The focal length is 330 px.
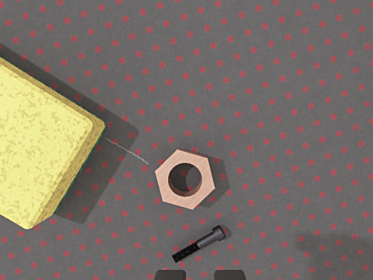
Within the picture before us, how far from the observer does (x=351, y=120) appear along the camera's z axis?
8.32 inches

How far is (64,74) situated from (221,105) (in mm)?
100

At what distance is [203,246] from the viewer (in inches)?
8.20

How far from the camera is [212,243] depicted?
0.705ft

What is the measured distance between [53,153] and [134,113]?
0.06 metres

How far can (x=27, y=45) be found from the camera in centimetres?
21.3

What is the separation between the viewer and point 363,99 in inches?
8.30

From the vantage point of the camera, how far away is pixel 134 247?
0.708 feet

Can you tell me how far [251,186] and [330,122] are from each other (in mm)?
65

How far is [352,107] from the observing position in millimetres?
211

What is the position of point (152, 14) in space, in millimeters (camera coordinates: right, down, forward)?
(-21, -78, 211)

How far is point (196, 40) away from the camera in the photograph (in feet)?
0.69

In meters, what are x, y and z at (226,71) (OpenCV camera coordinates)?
(0.025, -0.043, 0.212)

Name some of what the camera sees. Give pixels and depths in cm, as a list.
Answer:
- bolt (200, 244): 20.8 cm
- sponge (11, 134): 17.9 cm
- nut (182, 196): 19.9 cm
